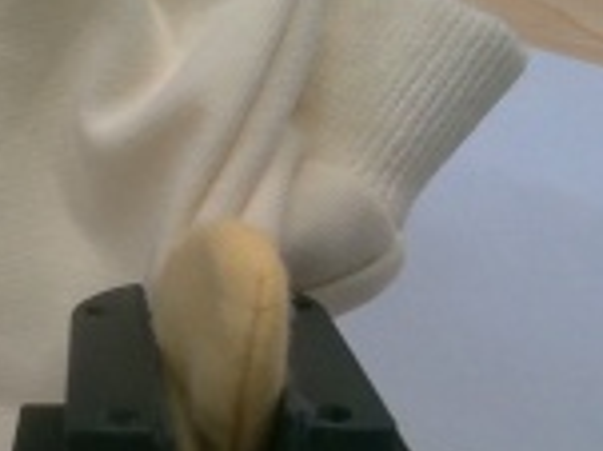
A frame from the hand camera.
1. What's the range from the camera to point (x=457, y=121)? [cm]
11.9 centimeters
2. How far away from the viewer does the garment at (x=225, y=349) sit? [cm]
8.5 centimeters
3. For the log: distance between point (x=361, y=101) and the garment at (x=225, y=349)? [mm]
43 millimeters
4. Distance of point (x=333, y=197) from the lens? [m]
0.113 meters
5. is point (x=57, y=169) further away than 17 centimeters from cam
No
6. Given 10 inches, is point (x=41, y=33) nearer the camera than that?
Yes
